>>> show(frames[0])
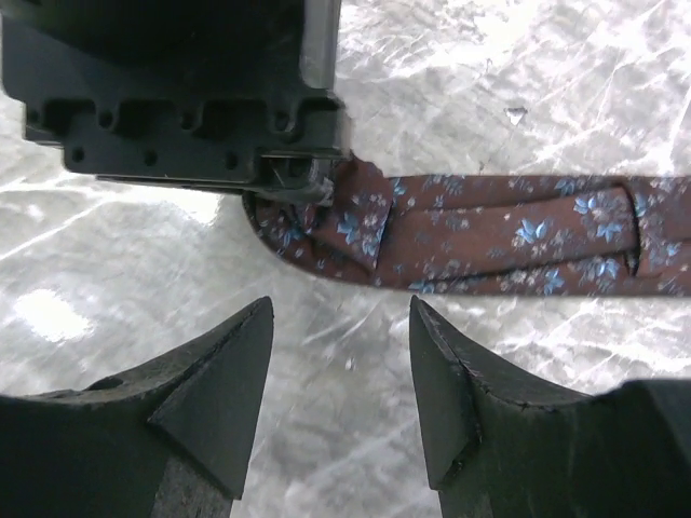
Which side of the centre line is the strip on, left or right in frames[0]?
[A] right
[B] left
A
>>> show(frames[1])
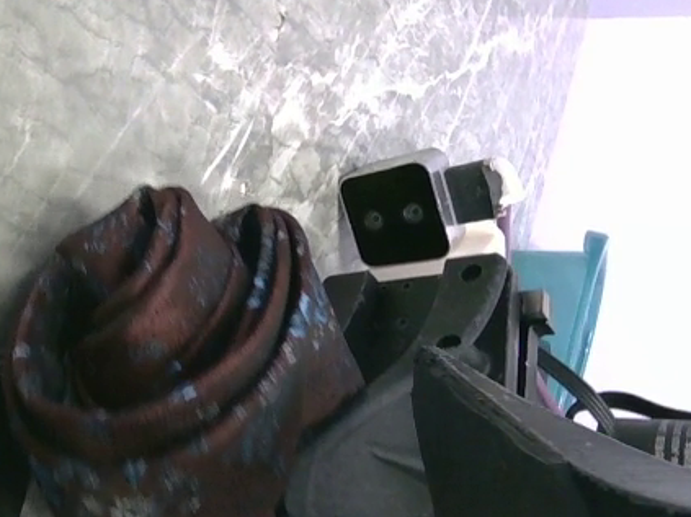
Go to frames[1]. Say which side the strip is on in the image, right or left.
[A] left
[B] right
A
